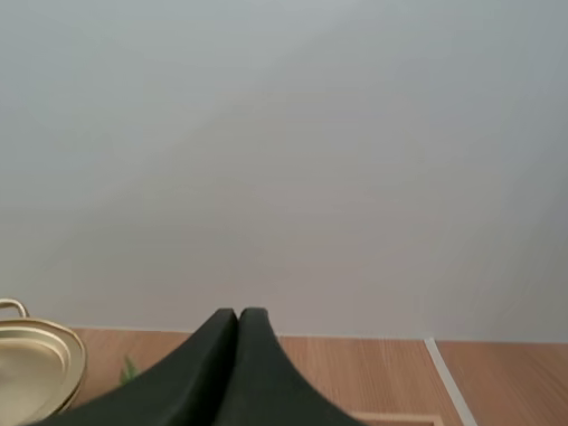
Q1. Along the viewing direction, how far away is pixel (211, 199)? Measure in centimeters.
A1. around 47.3 centimeters

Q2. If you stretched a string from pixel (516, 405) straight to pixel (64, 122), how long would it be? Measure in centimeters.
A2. around 53.2 centimeters

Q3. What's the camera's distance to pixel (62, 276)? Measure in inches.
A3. around 20.0 inches

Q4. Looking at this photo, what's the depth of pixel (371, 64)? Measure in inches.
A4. around 16.7 inches

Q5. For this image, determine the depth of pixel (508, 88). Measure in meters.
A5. around 0.425 meters

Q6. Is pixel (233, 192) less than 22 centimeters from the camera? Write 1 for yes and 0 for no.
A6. 0

